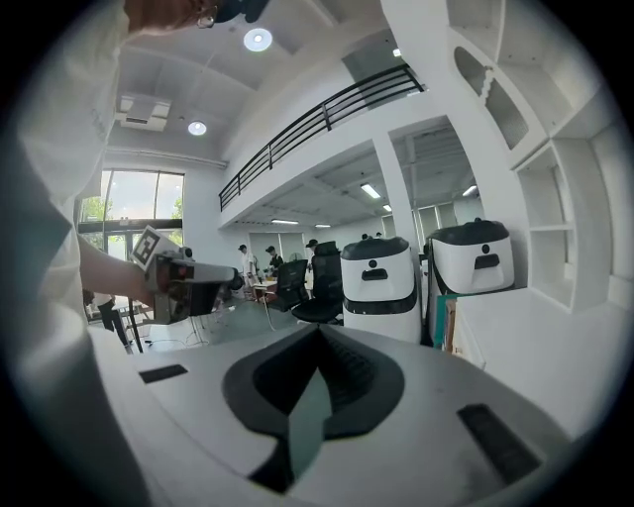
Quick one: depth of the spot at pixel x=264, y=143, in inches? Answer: I'd estimate 122.5 in.
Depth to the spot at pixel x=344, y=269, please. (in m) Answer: About 1.103 m.
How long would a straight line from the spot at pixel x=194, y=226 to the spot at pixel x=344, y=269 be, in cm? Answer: They're about 518.6 cm apart.
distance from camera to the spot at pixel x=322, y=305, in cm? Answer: 161.4 cm, roughly.
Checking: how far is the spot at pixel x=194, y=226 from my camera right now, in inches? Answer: About 157.7 in.
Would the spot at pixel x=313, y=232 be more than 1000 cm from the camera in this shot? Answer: No.
